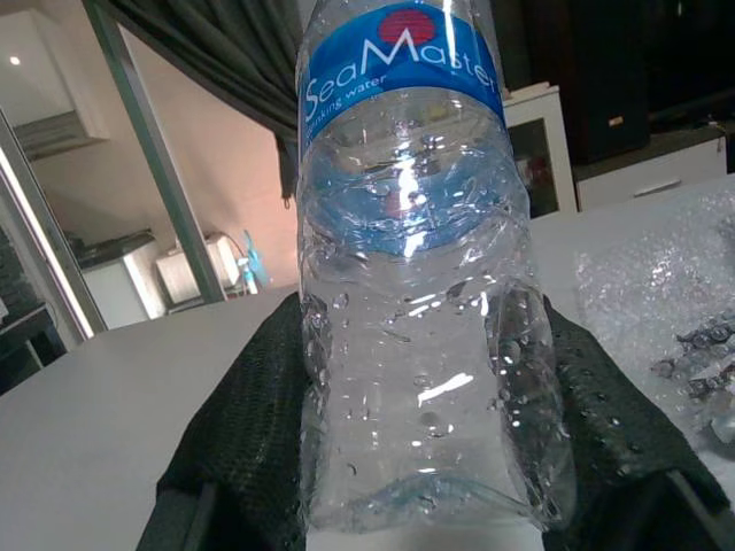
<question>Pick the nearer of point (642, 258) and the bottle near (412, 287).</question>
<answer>The bottle near (412, 287) is closer.</answer>
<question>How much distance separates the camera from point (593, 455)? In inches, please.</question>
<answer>The camera is 2.4 inches from point (593, 455).</answer>
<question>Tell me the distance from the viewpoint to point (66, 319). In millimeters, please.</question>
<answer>I'd say 1287 millimeters.</answer>
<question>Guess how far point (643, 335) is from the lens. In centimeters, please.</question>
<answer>Maybe 28.5 centimeters.</answer>
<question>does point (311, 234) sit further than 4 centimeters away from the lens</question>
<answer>yes</answer>
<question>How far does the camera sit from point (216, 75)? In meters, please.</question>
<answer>Around 1.280 meters.</answer>
